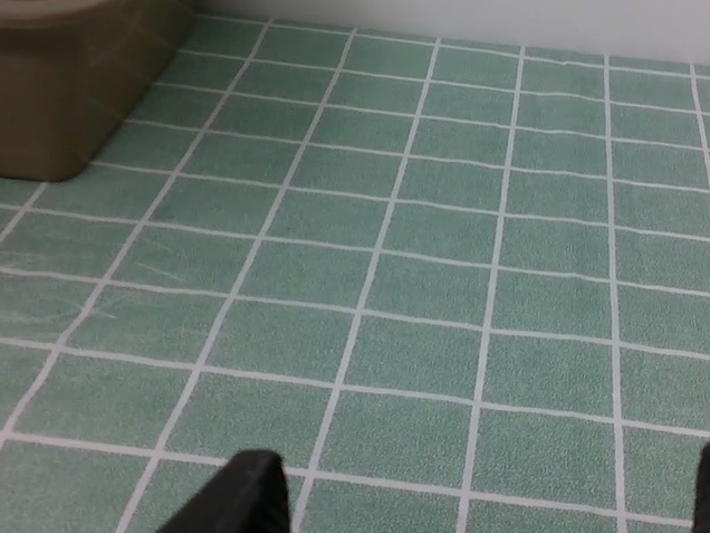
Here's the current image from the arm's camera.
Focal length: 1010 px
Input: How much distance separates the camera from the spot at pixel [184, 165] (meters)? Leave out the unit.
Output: 0.454
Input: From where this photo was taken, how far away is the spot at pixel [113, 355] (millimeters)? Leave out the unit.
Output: 353
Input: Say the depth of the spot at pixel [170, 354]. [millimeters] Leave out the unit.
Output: 354
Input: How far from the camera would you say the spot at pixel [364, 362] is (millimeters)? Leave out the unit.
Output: 352
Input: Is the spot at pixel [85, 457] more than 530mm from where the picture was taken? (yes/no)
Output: No.
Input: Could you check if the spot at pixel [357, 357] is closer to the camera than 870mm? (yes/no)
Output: Yes.
